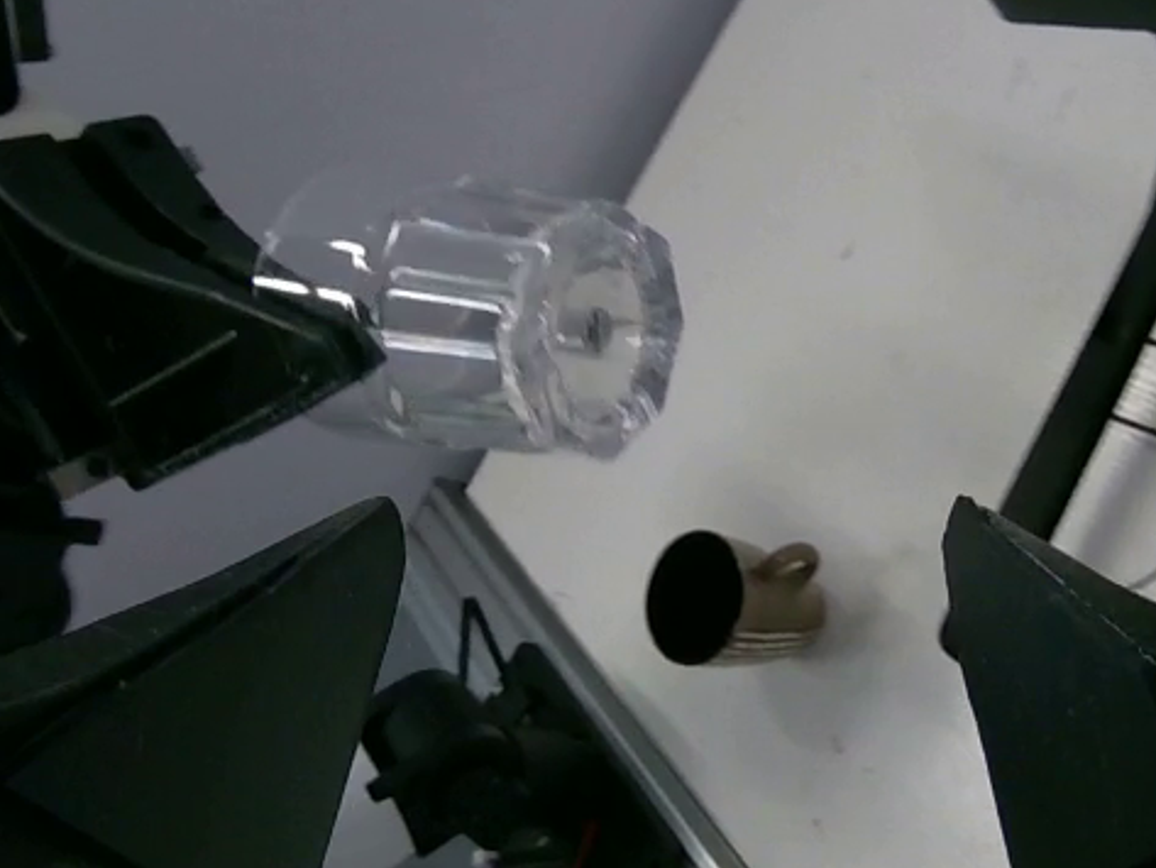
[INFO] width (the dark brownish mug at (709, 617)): 6.0 cm
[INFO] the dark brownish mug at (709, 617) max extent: 9.2 cm
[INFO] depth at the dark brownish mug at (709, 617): 52.1 cm
